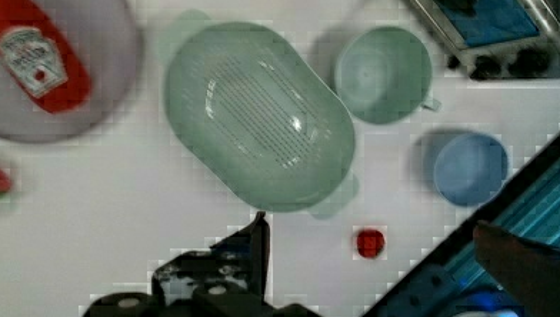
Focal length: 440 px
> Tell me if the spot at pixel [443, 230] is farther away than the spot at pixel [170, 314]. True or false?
True
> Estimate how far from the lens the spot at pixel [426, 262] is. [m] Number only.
0.581
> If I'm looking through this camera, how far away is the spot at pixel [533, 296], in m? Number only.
0.133
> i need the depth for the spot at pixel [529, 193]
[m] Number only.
0.575
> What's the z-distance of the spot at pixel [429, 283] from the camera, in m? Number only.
0.564
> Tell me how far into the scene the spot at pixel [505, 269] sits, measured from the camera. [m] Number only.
0.152
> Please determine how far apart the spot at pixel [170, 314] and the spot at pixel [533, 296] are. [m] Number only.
0.106
